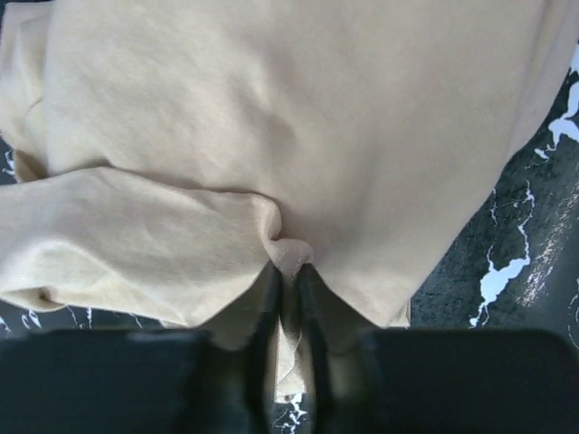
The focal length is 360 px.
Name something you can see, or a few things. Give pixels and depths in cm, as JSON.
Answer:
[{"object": "tan cloth", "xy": [271, 136], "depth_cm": 11.8}]

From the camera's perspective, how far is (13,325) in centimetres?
34.2

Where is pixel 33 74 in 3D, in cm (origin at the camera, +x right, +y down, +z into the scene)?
(-10.5, -5.9, 14.2)

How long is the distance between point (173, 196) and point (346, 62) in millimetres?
75

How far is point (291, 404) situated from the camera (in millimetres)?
254

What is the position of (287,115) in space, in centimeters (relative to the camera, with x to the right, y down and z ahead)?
(-0.2, -3.4, 11.5)

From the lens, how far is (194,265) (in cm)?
13.8

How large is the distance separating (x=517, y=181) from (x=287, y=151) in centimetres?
9.5

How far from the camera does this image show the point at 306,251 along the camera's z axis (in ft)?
0.44

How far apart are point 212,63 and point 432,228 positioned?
96mm

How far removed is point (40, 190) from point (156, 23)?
0.09 meters

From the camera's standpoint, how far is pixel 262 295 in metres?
0.10

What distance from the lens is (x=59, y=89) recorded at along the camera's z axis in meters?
0.12

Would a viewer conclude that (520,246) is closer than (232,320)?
No

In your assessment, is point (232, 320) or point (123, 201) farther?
point (123, 201)

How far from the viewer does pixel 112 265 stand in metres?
0.13

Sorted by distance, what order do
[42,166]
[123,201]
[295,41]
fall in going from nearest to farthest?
[295,41] < [123,201] < [42,166]

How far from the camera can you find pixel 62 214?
12.7 centimetres
